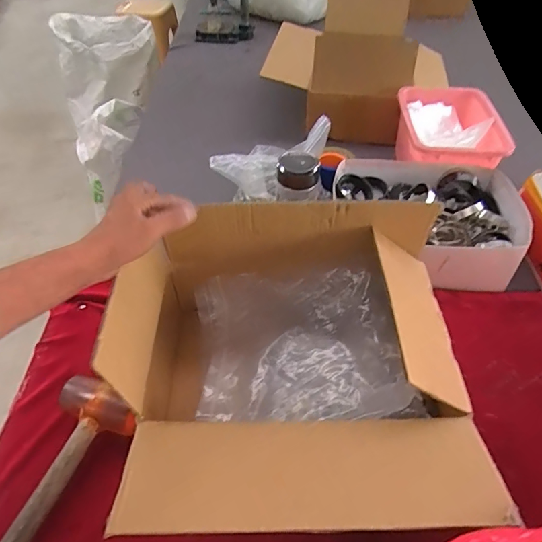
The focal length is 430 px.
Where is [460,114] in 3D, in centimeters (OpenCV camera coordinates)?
(43.0, -35.4, 98.2)

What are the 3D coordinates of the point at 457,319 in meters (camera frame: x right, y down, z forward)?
(0.299, 0.077, 0.696)

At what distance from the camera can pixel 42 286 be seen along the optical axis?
405mm

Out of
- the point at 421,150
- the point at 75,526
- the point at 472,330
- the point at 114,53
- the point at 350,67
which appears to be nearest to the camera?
the point at 75,526

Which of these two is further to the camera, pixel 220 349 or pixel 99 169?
pixel 99 169

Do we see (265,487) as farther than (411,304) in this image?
No

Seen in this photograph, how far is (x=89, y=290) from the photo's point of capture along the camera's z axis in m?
0.724

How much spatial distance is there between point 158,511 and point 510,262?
2.056ft

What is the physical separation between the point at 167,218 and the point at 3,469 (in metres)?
0.398

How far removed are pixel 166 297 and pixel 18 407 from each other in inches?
9.78

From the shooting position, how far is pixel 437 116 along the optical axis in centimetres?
94.2

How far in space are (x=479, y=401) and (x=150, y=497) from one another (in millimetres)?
461

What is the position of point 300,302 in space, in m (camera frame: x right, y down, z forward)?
(0.043, 0.047, 0.634)

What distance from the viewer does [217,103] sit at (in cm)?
148.5

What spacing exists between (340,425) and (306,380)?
0.102 m

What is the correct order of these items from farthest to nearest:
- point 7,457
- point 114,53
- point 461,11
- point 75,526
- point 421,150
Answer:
point 461,11 → point 114,53 → point 421,150 → point 7,457 → point 75,526

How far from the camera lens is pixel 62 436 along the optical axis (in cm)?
57.6

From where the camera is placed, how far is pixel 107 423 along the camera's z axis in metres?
0.552

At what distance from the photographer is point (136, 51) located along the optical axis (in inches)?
58.22

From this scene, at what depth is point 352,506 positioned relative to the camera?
15.68 inches

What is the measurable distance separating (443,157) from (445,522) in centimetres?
63.7

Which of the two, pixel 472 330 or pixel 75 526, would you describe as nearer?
pixel 75 526

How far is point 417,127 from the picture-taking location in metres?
0.927
